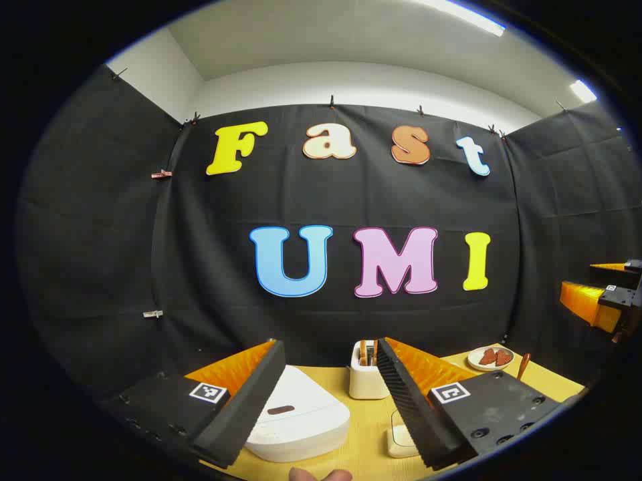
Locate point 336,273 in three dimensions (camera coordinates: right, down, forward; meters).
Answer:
(0.057, 0.144, 0.809)

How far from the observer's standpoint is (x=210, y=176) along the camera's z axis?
0.861 m

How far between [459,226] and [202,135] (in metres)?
1.365

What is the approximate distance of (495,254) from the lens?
30.59 inches

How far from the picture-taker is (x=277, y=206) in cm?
84.2

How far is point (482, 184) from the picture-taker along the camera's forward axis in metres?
0.804

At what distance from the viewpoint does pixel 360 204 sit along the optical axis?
83.1cm

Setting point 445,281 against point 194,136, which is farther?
point 194,136

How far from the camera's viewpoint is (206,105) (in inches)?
37.07

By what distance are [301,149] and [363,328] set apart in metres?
0.900

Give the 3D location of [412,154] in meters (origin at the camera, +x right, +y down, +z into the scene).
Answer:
(0.411, -0.447, 0.838)

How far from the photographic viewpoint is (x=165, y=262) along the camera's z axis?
0.798m

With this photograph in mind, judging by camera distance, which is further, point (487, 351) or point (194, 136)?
point (194, 136)

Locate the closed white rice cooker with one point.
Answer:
(301, 417)

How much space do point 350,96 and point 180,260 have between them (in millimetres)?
1260

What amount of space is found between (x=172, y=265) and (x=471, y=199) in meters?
1.427

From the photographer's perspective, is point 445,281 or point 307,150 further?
point 307,150

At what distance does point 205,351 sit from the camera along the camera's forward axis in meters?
0.788
